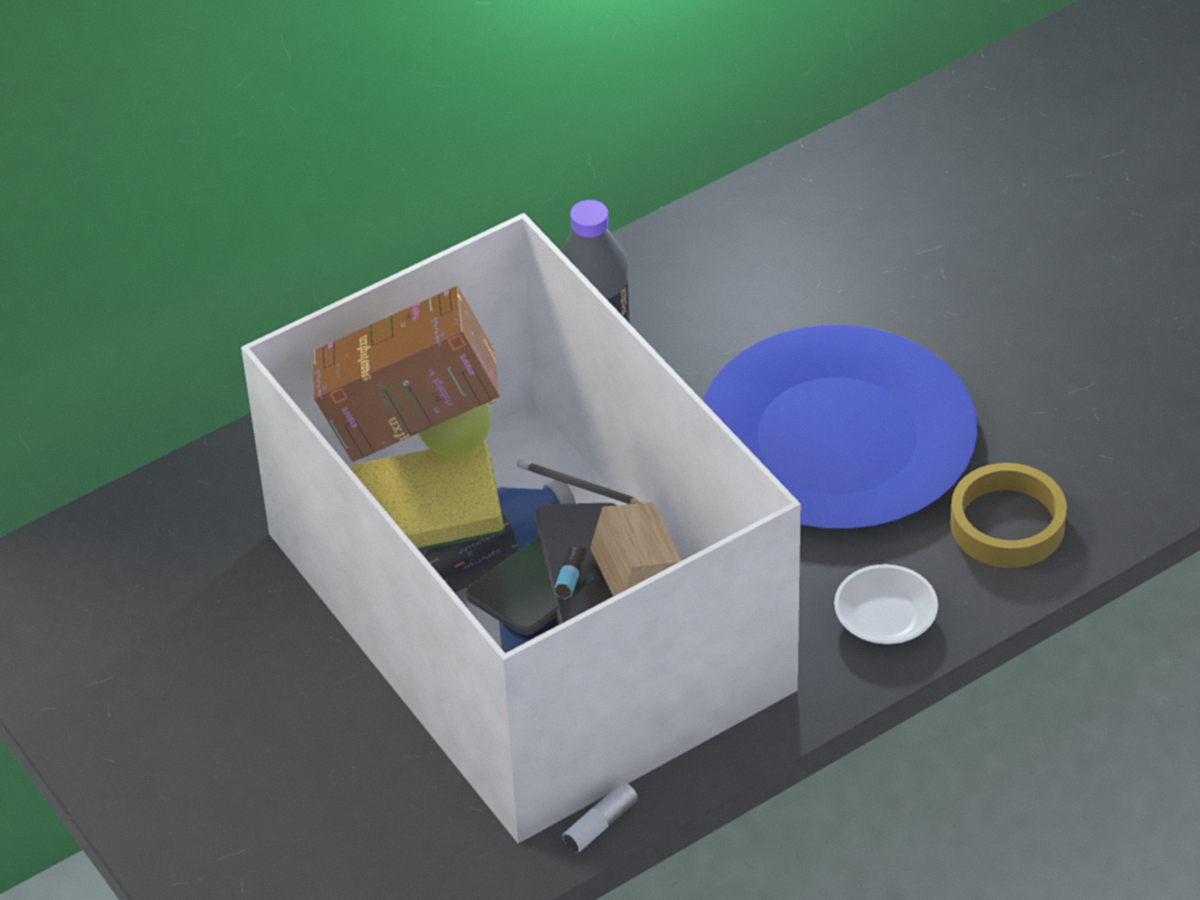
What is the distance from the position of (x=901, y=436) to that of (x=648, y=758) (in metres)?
0.403

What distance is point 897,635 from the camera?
9.317 ft

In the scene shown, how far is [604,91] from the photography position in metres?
3.244

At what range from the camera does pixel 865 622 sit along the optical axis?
285.0 centimetres

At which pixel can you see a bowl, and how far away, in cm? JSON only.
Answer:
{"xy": [886, 604], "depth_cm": 286.2}

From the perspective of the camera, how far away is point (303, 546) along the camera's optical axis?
2869mm

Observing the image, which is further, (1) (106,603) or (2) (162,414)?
(2) (162,414)

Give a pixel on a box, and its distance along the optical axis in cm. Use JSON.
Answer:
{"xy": [404, 374], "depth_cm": 272.3}

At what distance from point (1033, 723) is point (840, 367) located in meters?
0.664

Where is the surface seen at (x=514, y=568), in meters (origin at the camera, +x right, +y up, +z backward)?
(-0.066, -0.092, -2.783)

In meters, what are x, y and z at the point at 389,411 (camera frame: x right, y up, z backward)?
(-0.161, 0.029, -2.739)

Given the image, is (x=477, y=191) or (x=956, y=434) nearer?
(x=956, y=434)

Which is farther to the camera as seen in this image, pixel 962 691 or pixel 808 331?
pixel 962 691

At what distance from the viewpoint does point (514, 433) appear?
300.2cm

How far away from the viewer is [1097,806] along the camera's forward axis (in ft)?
11.442

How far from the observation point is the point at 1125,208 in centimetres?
316.7

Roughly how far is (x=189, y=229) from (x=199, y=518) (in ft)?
0.852

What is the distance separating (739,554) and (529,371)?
0.409 metres

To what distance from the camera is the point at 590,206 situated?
9.603 ft
